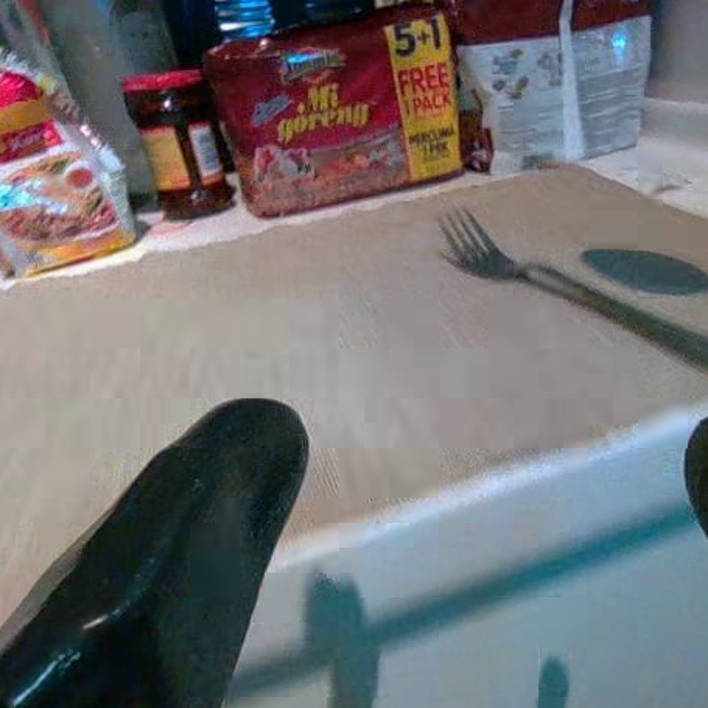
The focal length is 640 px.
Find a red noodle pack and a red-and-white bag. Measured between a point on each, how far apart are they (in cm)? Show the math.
Red noodle pack: pixel (347, 101), depth ~ 46.5 cm
Red-and-white bag: pixel (556, 70), depth ~ 48.7 cm
Difference in the image plane ~ 16.1 cm
Depth difference = 48.7 - 46.5 = 2.2 cm
Distance = sqrt(difference in the image plane**2 + depth difference**2) = sqrt(16.1**2 + 2.2**2) = 16.2 cm
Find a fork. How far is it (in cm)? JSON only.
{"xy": [564, 280], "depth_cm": 31.0}
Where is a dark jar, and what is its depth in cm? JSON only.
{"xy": [179, 140], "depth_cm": 48.6}
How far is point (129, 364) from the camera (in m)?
0.295
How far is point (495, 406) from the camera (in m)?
0.225
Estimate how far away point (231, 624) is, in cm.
7.8
